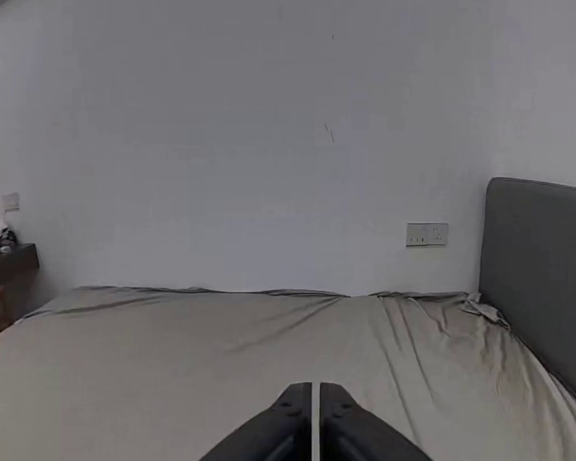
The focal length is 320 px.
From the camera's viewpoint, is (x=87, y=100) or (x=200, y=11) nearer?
(x=200, y=11)

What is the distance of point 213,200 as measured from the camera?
1.30 m

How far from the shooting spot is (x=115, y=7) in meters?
1.16

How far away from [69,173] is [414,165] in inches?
62.46

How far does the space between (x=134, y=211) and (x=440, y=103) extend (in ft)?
4.48

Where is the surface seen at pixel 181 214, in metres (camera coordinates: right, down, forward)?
(-0.454, -0.072, 1.328)

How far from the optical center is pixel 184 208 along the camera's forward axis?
132.0 centimetres

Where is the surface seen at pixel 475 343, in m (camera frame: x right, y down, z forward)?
(0.586, 0.349, 0.848)

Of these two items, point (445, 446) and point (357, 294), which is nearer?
point (445, 446)

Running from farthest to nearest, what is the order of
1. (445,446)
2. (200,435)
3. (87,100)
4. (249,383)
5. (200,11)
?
(87,100) → (200,11) → (249,383) → (200,435) → (445,446)

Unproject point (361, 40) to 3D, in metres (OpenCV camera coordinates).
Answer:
(0.272, -0.747, 1.099)

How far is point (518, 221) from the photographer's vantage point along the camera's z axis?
0.89m

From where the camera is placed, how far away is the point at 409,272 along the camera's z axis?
126.3 centimetres

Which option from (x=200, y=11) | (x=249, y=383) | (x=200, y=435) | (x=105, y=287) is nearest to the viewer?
(x=200, y=435)

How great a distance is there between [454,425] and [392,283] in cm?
76.8

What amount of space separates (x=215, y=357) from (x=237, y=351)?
0.227ft

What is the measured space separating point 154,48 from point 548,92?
1701 mm

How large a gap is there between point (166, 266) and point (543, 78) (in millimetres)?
1867

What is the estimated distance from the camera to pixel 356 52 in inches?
43.83

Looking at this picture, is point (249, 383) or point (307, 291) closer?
point (249, 383)

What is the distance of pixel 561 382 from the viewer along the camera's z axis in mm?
575

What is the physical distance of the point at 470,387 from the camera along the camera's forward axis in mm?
656

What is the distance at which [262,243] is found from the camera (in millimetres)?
1312
